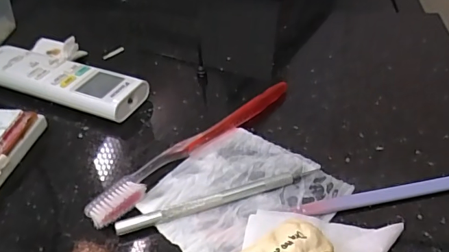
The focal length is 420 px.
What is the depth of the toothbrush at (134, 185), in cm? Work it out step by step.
Opposite edges: (93, 224), (283, 82)
Actual size across the view: about 17.6 cm
Size in pixels = sqrt((283 - 93)^2 + (224 - 82)^2) = 237 px
Depth = focal length * actual size / size in pixels = 420 * 17.6 / 237 = 31.2 cm
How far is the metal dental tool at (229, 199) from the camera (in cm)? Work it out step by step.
Opposite edges: (114, 230), (317, 170)
Actual size across the view: about 13.6 cm
Size in pixels = sqrt((317 - 114)^2 + (230 - 170)^2) = 212 px
Depth = focal length * actual size / size in pixels = 420 * 13.6 / 212 = 26.9 cm
